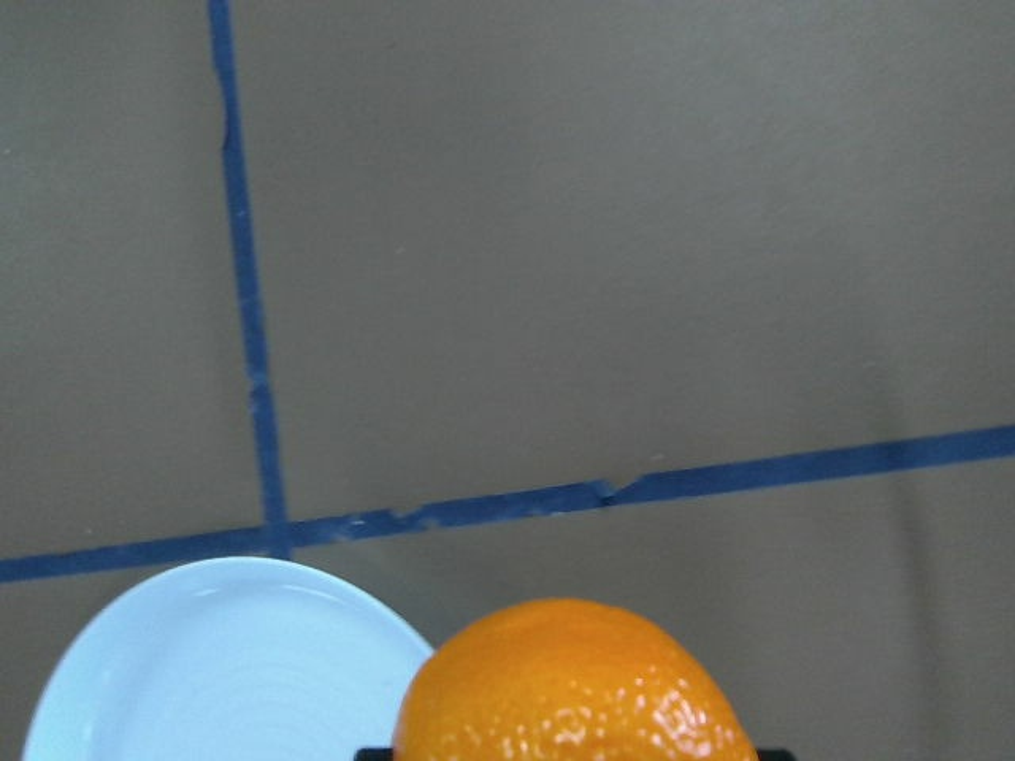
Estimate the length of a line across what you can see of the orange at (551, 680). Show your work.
True size ≈ 6.6 cm
Opposite edges: (414, 680), (711, 680)
Size in the image = 711 − 414 = 297 px
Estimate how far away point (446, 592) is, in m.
0.268
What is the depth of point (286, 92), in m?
0.304
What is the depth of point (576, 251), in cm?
27.2
